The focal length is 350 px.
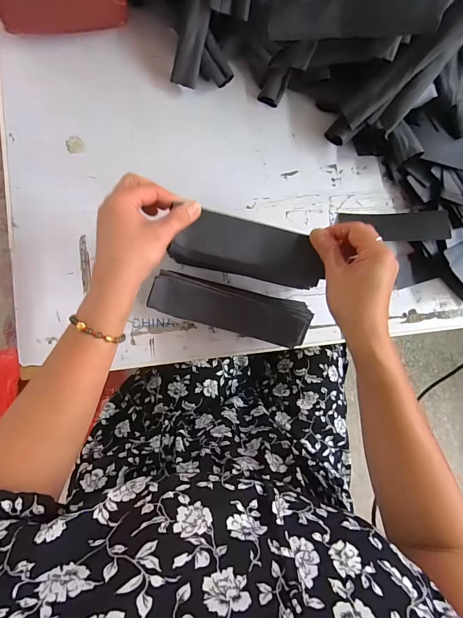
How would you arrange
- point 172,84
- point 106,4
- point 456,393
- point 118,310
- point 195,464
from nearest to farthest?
1. point 118,310
2. point 195,464
3. point 106,4
4. point 172,84
5. point 456,393

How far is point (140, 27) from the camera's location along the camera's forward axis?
0.47 meters

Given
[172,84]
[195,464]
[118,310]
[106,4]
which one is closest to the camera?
[118,310]

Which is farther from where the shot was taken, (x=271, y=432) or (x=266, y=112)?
(x=266, y=112)

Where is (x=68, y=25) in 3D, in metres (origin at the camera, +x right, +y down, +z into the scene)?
(-0.205, -0.356, 0.435)

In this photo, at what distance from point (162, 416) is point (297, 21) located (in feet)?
1.74

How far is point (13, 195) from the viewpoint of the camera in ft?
1.46

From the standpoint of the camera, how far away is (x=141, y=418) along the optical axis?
19.94 inches

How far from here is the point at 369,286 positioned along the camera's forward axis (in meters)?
0.33

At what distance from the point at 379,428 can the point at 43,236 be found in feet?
1.48

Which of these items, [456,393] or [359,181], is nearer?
[359,181]

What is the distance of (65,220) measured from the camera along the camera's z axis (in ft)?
1.47

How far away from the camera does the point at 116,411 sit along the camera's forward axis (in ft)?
1.72

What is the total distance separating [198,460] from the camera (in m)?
0.38

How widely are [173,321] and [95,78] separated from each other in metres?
0.34

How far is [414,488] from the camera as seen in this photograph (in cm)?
33.6

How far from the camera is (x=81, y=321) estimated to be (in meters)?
0.31

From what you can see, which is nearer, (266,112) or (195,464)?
(195,464)

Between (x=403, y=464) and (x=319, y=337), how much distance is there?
0.19 m

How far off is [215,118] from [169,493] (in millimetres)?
468

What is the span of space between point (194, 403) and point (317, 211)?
0.33 meters

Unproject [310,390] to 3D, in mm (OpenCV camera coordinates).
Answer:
(126, 130, 556)

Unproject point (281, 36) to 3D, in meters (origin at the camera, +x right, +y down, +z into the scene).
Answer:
(0.061, -0.331, 0.422)
